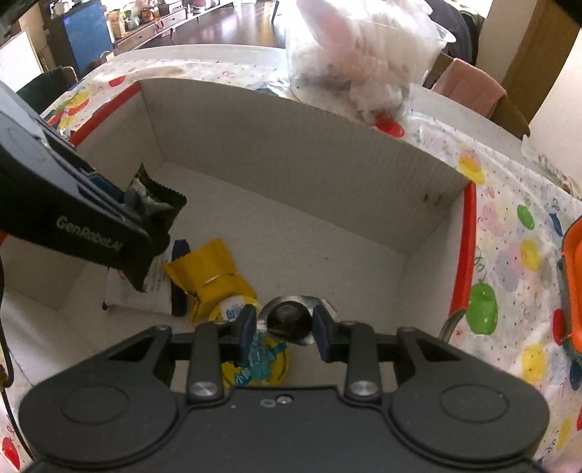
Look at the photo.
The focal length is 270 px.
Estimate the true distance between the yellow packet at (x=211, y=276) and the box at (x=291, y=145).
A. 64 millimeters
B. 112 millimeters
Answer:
B
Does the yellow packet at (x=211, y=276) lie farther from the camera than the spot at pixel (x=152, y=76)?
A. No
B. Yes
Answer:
A
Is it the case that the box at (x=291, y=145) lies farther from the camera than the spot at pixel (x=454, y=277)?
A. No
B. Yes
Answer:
B
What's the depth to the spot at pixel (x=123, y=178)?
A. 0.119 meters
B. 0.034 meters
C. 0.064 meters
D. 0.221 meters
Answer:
D
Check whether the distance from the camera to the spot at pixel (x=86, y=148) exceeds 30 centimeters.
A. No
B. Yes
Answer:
A
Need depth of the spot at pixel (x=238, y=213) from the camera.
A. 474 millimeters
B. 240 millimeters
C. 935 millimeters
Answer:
B
